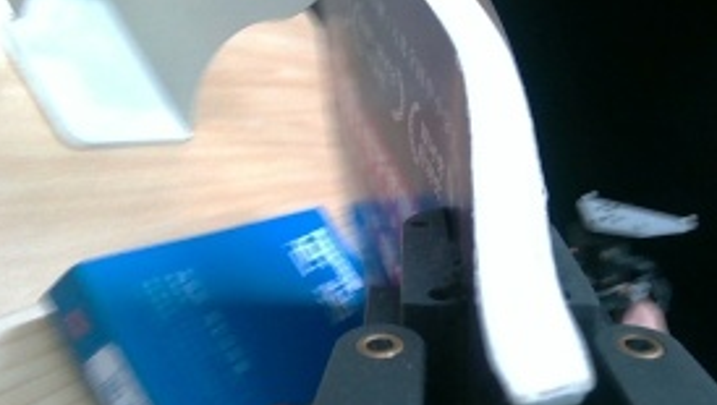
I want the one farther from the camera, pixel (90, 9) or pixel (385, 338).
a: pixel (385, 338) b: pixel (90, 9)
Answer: b
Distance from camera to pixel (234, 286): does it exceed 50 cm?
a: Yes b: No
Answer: b
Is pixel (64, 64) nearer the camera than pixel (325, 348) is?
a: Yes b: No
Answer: b
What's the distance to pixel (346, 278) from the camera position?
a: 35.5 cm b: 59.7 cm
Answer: a
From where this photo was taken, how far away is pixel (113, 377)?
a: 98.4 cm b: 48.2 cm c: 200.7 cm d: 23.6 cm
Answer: d
